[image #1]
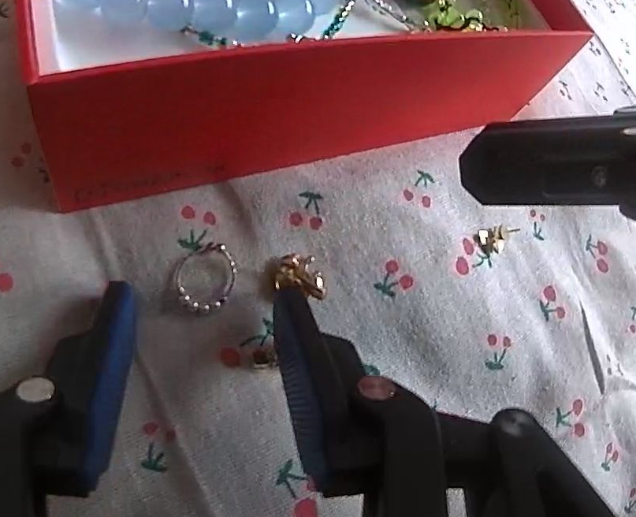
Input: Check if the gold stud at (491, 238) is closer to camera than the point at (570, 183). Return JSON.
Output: {"value": false}
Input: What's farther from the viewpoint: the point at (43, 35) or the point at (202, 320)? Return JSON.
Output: {"value": "point at (202, 320)"}
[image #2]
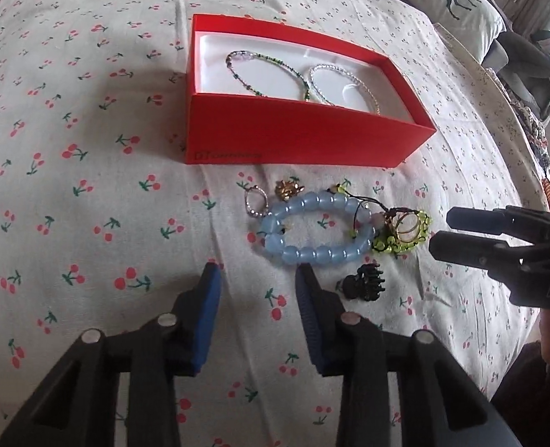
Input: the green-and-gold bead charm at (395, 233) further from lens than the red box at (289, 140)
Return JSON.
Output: {"value": true}
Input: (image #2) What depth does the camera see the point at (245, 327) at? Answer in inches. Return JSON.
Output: {"value_in": 4.9}
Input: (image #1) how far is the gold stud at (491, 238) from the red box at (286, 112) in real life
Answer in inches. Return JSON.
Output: {"value_in": 3.6}
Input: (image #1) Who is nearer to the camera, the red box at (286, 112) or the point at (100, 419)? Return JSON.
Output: {"value": "point at (100, 419)"}
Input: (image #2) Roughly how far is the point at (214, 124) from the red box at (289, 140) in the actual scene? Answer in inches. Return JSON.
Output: {"value_in": 1.8}
